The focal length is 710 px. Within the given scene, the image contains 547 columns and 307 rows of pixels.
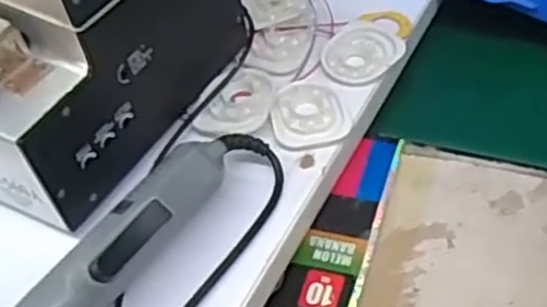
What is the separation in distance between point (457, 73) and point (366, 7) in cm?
12.1

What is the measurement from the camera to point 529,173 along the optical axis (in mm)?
452

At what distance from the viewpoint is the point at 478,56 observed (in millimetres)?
600

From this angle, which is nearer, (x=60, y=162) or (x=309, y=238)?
(x=60, y=162)

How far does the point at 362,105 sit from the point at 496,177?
10.1 centimetres

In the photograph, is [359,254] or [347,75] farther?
[347,75]

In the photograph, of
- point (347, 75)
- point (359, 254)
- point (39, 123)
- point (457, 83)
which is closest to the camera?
point (39, 123)

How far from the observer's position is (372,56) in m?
0.501

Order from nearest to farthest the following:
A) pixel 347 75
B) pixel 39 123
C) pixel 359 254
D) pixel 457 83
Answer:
pixel 39 123, pixel 359 254, pixel 347 75, pixel 457 83

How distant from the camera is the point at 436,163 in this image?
46.3 cm

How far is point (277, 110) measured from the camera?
1.566ft

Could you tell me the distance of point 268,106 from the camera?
1.557ft

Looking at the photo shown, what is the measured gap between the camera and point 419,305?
40.5cm

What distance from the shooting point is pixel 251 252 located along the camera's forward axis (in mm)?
414

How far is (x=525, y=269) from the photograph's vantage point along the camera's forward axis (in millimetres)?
412

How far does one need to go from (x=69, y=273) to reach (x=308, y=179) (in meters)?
0.146

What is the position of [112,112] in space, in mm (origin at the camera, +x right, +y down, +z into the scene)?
(-86, -21, 420)

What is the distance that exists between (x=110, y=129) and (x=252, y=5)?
0.553ft

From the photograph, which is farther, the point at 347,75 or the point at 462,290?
the point at 347,75

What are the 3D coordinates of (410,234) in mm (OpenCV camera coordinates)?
(85, 50, 435)

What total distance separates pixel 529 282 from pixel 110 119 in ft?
0.848

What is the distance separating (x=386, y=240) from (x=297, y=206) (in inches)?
2.33

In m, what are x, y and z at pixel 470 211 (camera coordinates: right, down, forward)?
(0.125, 0.036, 0.439)
